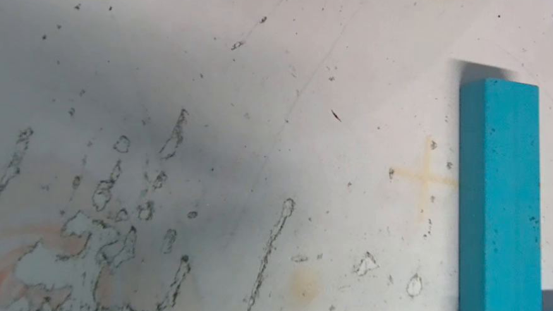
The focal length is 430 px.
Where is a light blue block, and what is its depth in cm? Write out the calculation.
Position in the image: (500, 105)
Edges: (459, 202), (540, 202)
Apparent size = 540 - 459 = 81 px
Real size ≈ 3.1 cm
Distance = focal length * real size / apparent size = 430 * 3.1 / 81 = 16.5 cm
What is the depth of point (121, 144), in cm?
13.2
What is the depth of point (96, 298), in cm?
12.7
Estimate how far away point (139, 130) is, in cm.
13.4
